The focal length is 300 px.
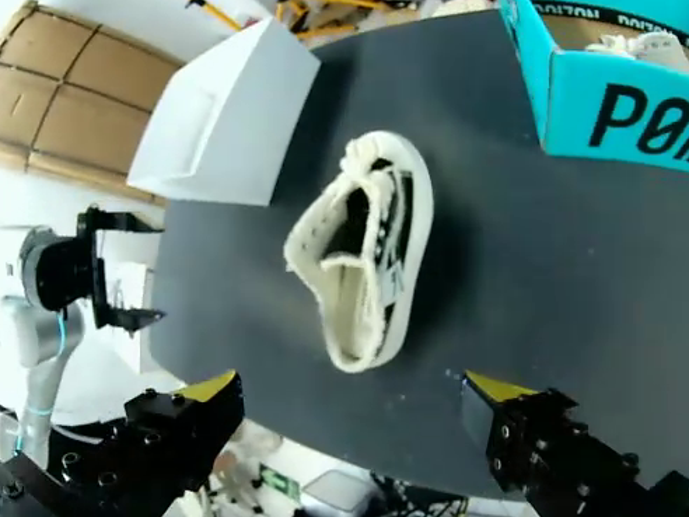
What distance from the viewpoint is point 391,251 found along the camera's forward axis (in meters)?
0.267

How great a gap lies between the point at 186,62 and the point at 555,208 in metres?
1.770

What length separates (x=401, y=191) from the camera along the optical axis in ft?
0.921

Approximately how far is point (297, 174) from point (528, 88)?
0.345m

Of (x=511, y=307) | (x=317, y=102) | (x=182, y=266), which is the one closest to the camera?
(x=511, y=307)

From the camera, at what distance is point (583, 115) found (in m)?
0.175

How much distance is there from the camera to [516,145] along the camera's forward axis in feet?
0.901

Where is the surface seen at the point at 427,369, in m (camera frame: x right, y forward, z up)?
(0.087, 0.288, -0.116)

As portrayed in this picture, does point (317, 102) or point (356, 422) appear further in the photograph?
point (317, 102)

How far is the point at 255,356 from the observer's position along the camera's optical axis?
41.6cm

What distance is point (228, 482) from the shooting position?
1.342 metres

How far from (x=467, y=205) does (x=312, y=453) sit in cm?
131.5

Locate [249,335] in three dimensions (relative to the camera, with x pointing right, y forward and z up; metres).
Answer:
(-0.145, 0.428, -0.116)

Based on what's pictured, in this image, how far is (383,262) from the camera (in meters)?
0.253

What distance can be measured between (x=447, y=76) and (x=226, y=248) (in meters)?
0.444

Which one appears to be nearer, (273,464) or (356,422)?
(356,422)

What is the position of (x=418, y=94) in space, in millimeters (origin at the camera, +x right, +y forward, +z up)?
(97, 350, 224)

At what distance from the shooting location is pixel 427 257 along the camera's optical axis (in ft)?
1.018

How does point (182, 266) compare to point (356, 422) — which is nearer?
point (356, 422)

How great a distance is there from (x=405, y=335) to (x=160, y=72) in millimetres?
1661

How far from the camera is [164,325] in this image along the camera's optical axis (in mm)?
587

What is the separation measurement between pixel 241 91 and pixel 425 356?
1.364 feet

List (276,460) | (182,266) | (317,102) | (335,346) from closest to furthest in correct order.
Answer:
1. (335,346)
2. (317,102)
3. (182,266)
4. (276,460)
